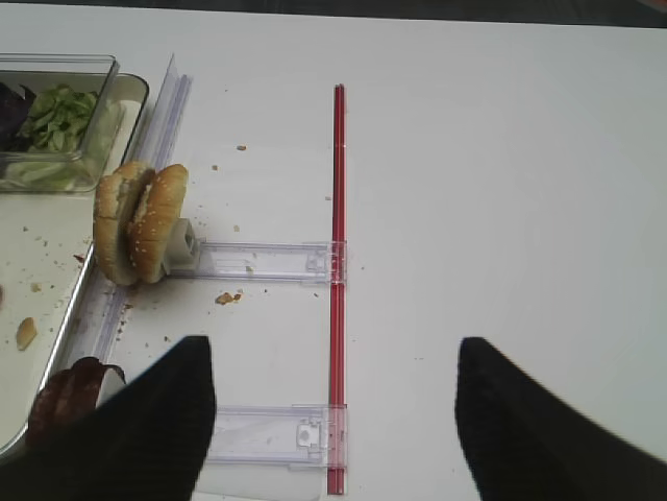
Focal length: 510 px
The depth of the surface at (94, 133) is 44.2 centimetres.
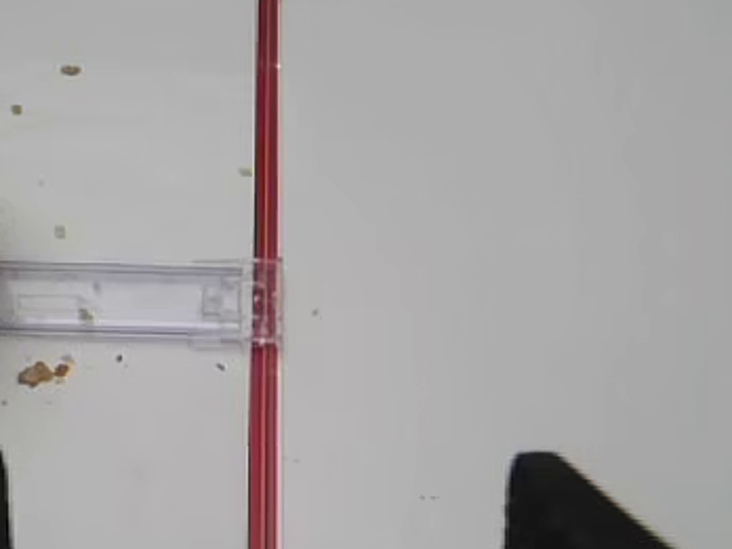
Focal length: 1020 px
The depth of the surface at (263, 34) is 49.3 centimetres.
